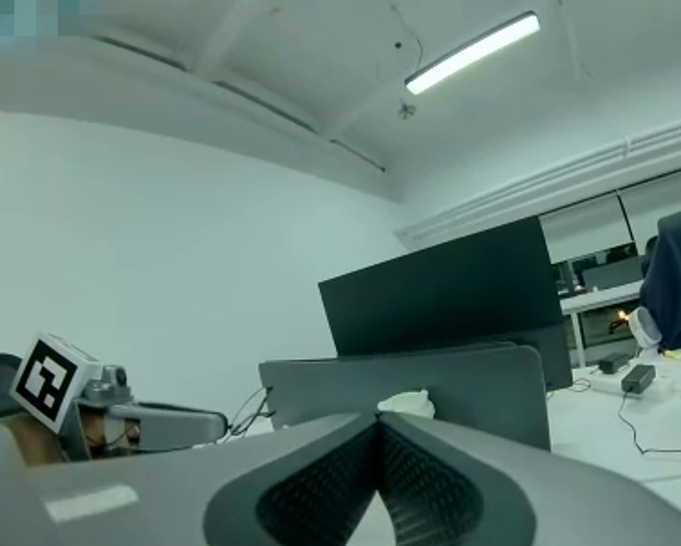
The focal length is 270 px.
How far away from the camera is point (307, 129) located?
2913 millimetres

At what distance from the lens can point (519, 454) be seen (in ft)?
0.198

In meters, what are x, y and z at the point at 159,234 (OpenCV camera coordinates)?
(-1.145, -0.244, 1.603)

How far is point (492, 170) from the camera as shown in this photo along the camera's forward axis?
2723mm

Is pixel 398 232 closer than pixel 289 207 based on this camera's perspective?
No

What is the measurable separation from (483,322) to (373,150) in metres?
3.540

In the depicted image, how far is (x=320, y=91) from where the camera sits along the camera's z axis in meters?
2.656

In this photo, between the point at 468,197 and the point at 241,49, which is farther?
the point at 468,197

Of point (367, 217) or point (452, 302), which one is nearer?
point (452, 302)

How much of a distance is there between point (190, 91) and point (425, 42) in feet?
7.055

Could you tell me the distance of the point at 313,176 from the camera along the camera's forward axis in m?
2.764

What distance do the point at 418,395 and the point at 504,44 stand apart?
7.977 ft

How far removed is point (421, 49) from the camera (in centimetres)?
207.1

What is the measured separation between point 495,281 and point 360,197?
286.8 cm

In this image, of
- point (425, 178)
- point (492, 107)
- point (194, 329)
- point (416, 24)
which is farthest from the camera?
point (425, 178)

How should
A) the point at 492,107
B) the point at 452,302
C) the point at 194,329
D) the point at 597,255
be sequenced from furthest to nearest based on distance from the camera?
1. the point at 492,107
2. the point at 597,255
3. the point at 194,329
4. the point at 452,302

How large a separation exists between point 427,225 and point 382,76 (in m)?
1.772

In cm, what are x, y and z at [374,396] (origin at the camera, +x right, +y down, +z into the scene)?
(6.7, 25.7, 53.3)

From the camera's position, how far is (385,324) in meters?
0.676

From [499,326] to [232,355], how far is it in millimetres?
1627

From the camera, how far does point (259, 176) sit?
2289mm

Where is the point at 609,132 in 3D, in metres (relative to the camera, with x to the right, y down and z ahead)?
(2.598, -1.434, 1.754)

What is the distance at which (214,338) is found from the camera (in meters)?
1.650
